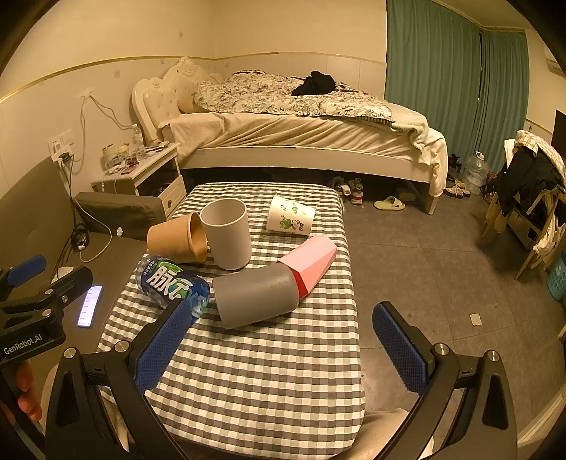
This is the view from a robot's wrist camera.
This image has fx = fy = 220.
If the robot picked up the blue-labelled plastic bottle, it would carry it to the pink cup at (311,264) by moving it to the right in the frame.
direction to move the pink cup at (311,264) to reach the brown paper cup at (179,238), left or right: left
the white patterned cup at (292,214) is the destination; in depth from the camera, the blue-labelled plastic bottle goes farther
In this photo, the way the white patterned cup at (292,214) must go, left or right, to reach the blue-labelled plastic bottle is left.
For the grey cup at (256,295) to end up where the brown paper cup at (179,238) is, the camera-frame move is 13.2 centimeters to the left, 6.9 centimeters up and 6.2 centimeters forward.
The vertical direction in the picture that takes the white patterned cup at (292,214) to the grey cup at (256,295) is down.
